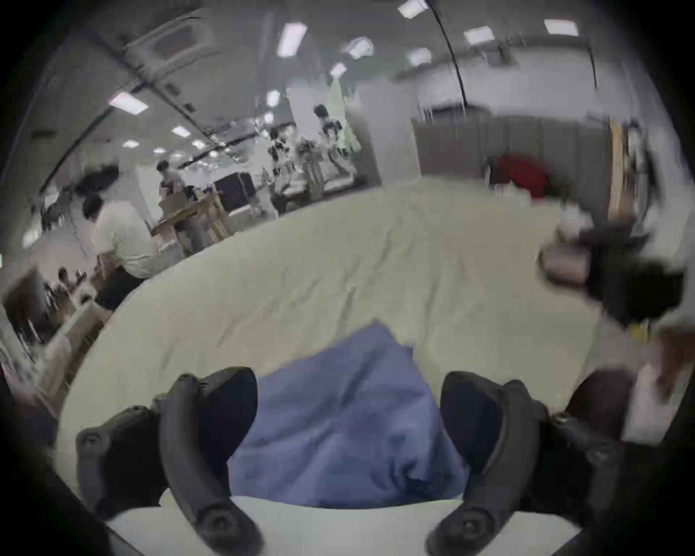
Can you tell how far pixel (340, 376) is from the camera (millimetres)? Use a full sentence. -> In this image, the depth of pixel (340, 376) is roughly 205 millimetres.
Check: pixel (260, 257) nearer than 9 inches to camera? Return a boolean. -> False
